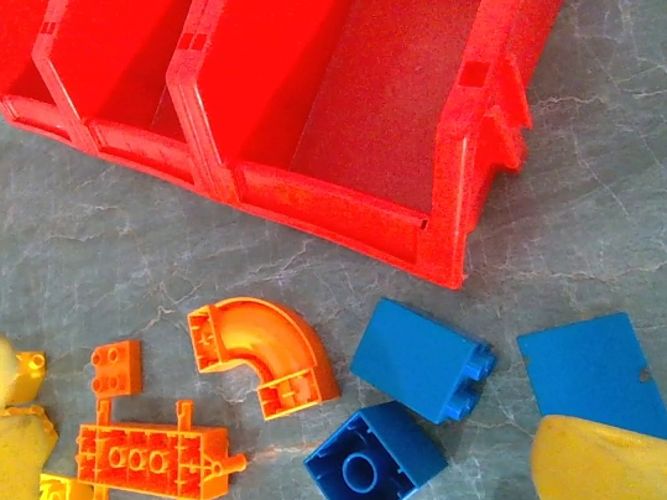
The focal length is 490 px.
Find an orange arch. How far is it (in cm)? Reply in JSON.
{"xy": [265, 354], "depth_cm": 23.2}
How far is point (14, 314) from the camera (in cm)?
38.1
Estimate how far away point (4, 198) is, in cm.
42.0
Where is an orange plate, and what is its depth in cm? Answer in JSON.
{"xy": [150, 461], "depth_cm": 24.9}
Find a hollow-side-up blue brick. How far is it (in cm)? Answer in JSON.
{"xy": [373, 465], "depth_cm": 16.7}
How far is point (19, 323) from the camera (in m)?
0.375
